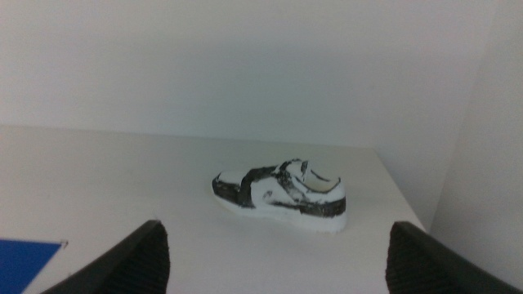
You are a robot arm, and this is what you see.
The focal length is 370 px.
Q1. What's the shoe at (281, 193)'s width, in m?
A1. 0.075m

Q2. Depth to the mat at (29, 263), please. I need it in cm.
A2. 35.3cm

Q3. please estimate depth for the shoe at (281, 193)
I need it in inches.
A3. 16.6in

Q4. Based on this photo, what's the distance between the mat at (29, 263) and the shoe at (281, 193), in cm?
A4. 26.1cm

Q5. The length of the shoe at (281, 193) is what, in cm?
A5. 16.4cm

